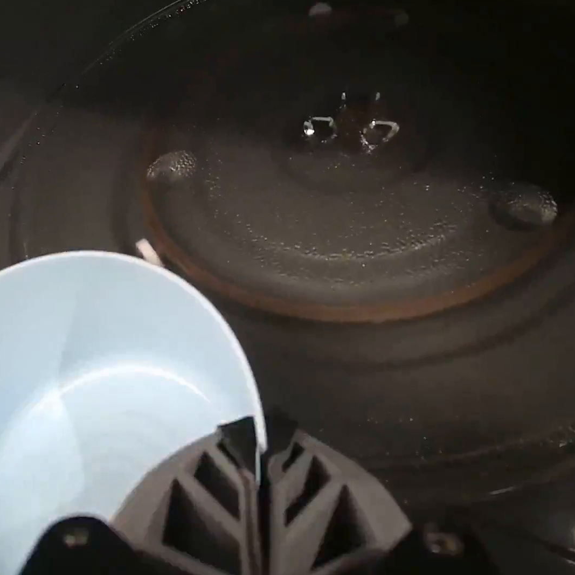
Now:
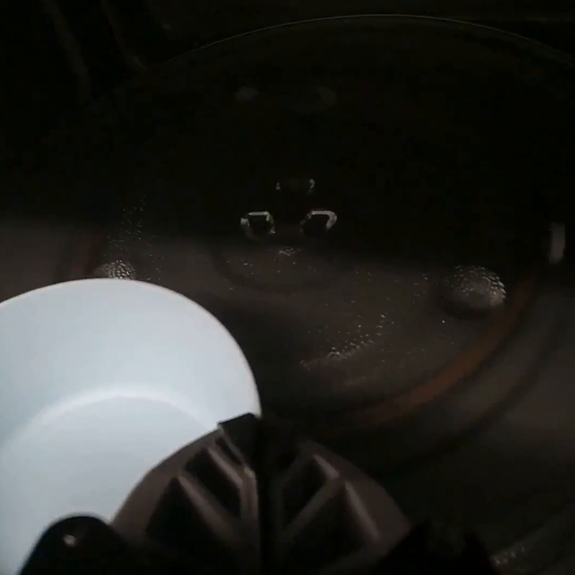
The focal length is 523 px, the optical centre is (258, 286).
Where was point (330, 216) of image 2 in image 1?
[392, 126]
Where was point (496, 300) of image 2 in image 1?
[547, 217]
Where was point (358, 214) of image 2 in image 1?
[420, 128]
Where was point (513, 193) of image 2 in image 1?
out of view
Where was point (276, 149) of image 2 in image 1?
[346, 62]
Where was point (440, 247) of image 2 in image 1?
[498, 165]
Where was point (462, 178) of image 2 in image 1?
[527, 105]
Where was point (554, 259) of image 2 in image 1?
out of view
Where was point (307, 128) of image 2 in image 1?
[379, 46]
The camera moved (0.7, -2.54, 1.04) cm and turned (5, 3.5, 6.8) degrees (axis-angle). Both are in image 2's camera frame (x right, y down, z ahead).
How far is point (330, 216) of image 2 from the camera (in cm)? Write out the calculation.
Match in image 1: (392, 126)
Lens distortion: small
Without the rotation = (392, 126) rotated by (-5, -3.5, -6.8) degrees = (339, 164)
Parallax in y = 164 − 216 = -52 px
Pixels from centre = 164 − 286 = -122 px
Depth = (focal length × move down − pixels from centre × move ahead) ÷ parallax = (523 × (-2.54) − (-122) × 1.04) ÷ (-52) = (-1328.42 − (-126.88)) ÷ (-52) = -1201.54 ÷ (-52) = 23.1 cm
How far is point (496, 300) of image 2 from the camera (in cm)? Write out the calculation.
Match in image 1: (547, 217)
Lens distortion: too large to triangulate
Depth ≈ 18.4 cm
